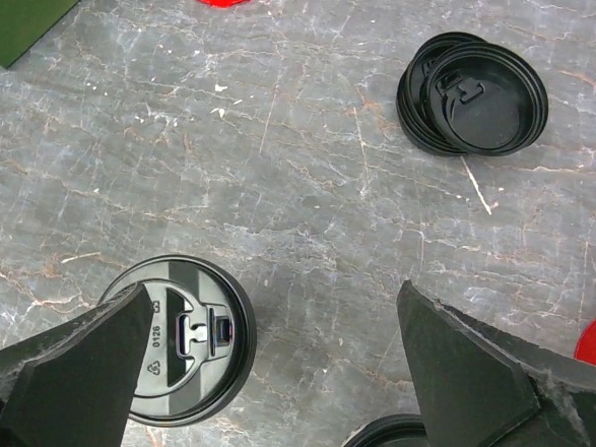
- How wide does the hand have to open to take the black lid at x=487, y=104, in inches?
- about 3.4 in
